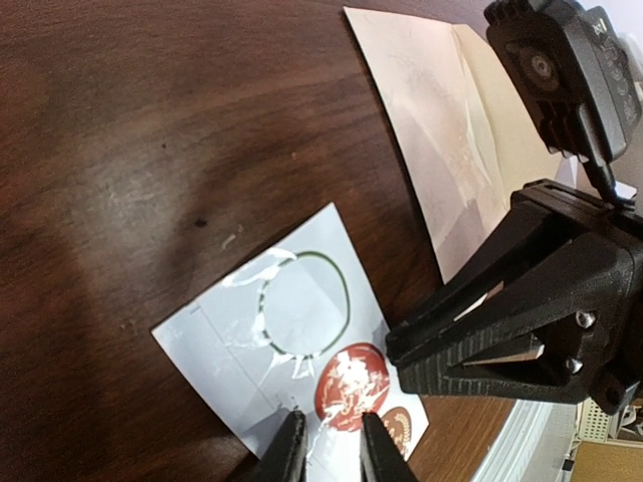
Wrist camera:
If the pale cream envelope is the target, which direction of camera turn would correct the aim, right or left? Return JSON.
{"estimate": "right"}

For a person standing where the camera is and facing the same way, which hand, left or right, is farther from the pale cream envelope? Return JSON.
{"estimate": "left"}

